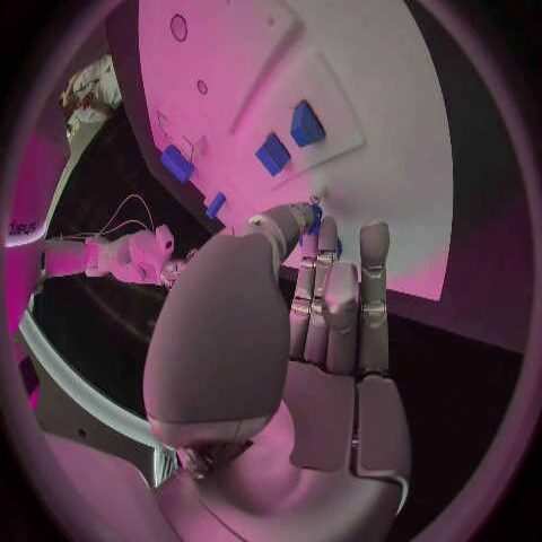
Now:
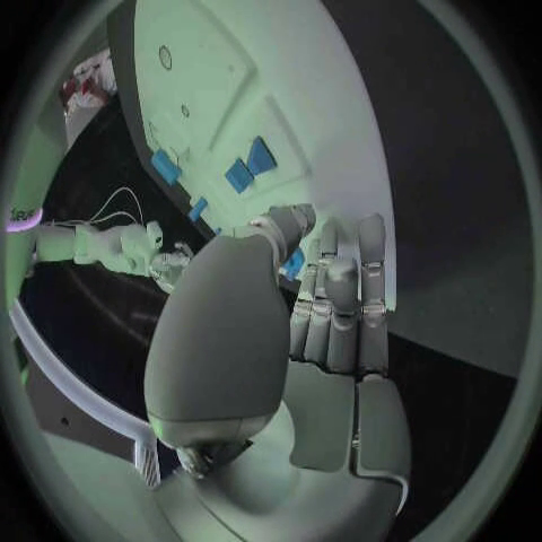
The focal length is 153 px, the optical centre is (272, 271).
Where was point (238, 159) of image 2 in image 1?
[272, 135]
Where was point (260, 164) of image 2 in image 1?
[305, 134]
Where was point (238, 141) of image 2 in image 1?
[272, 113]
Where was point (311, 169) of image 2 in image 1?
[364, 140]
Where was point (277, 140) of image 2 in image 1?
[327, 104]
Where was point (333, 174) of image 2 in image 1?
[391, 145]
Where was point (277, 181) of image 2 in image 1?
[322, 156]
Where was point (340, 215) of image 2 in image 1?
[394, 194]
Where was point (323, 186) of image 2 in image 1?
[378, 160]
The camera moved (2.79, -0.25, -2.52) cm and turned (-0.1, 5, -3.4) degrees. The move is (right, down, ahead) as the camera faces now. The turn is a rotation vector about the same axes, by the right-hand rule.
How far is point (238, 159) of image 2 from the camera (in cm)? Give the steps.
Match in image 1: (272, 135)
Lens distortion: too large to triangulate
Depth ≈ 12.8 cm
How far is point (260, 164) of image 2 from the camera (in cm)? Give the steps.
Match in image 1: (305, 134)
Lens distortion: too large to triangulate
Depth ≈ 10.3 cm
